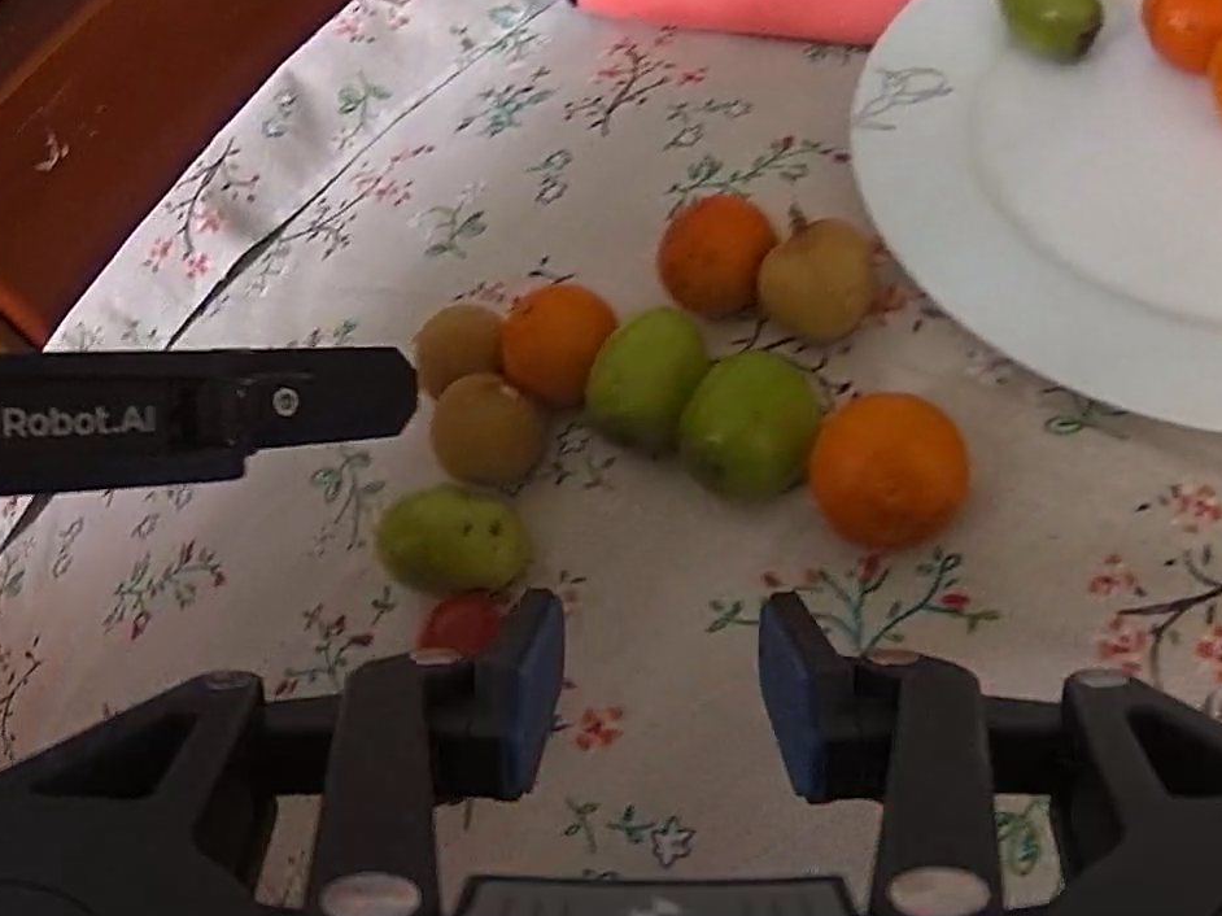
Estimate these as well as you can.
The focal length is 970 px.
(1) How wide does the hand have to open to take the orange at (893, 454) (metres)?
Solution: About 0.032 m across.
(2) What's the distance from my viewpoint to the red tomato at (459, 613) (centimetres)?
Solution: It's roughly 20.8 cm from the lens.
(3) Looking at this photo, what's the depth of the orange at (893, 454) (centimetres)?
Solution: 18.2 cm from the camera.
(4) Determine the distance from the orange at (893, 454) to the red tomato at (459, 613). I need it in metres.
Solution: It comes to 0.100 m.
